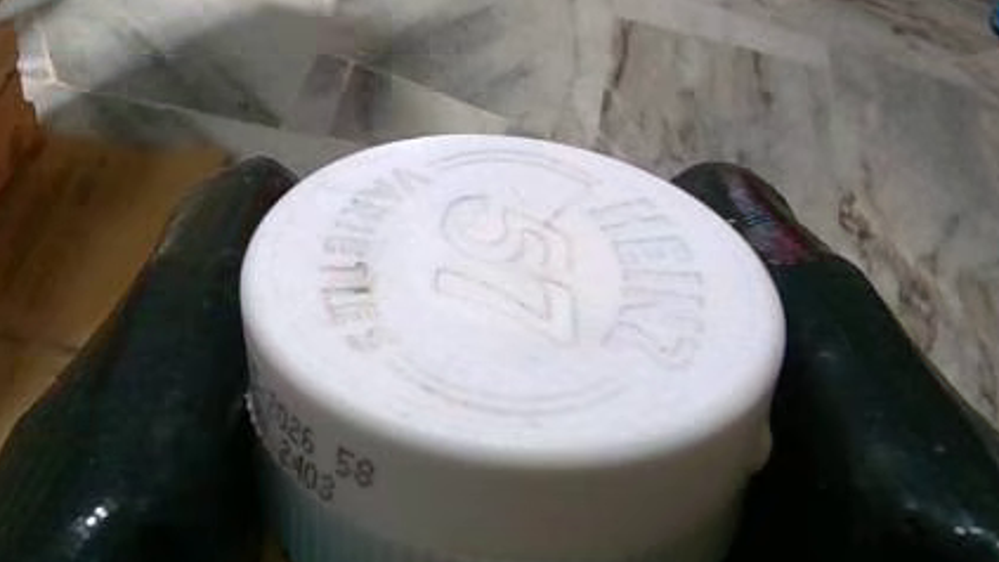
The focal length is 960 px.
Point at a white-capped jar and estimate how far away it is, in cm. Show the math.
Location: (516, 343)
Edge pixels: (253, 399), (768, 399)
Size in pixels = 768 − 253 = 515 px
Physical size ≈ 3.3 cm
Depth = focal length × physical size / size in pixels = 960 × 3.3 / 515 = 6.2 cm
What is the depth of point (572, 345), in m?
0.061
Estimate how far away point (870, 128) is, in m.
1.221
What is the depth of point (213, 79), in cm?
107.8
